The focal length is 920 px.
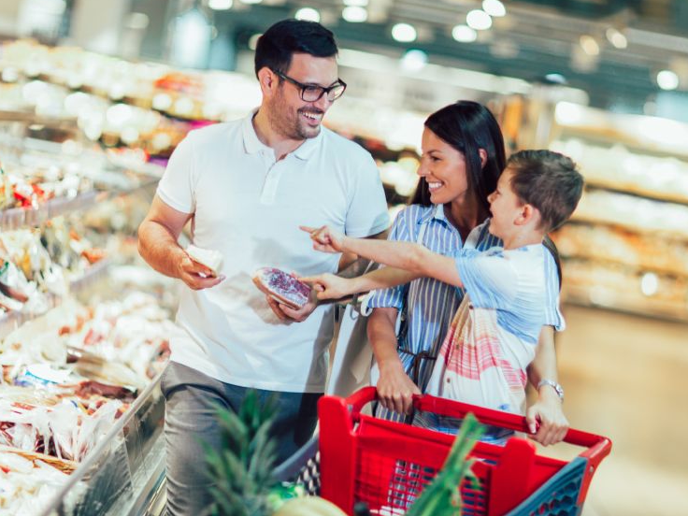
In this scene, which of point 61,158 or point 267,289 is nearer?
point 267,289

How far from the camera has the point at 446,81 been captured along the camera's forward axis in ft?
29.5

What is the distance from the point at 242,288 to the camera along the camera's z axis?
8.31 feet

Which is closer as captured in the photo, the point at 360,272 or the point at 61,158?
the point at 360,272

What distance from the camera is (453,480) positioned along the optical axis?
1.34 meters

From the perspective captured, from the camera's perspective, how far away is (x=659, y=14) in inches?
533

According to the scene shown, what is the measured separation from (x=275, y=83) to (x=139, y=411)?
1041 mm

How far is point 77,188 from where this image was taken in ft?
12.0

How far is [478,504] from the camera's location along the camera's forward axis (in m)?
1.81

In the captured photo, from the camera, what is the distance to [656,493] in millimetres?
5593

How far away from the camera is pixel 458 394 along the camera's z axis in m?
2.20

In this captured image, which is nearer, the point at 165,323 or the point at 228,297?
the point at 228,297

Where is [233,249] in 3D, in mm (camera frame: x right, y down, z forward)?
(-306, -25, 2533)

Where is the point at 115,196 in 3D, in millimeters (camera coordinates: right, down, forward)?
(-1014, -272, 4058)

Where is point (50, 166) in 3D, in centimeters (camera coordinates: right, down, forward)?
(-123, -38, 383)

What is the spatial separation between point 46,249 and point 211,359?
1492mm

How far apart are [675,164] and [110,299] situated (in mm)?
10970

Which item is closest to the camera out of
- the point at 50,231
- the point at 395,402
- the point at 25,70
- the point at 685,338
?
the point at 395,402

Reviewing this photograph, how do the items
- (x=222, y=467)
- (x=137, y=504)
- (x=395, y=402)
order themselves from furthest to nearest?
(x=137, y=504) → (x=395, y=402) → (x=222, y=467)

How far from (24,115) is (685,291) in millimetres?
12287

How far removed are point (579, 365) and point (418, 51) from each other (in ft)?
50.0

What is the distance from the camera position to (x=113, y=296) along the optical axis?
4.59 metres

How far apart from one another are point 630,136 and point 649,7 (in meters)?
2.06
